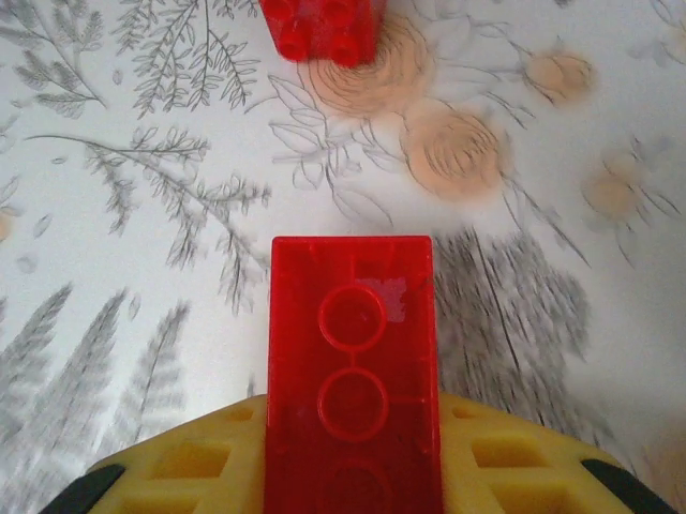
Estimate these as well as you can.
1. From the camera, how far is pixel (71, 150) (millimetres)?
135 millimetres
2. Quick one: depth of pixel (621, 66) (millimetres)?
120 millimetres
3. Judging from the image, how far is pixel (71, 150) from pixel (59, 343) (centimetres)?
6.2 centimetres
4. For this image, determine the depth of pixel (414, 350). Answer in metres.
0.075 metres
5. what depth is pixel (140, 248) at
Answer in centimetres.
12.3 centimetres
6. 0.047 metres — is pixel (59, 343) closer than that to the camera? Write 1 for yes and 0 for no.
0
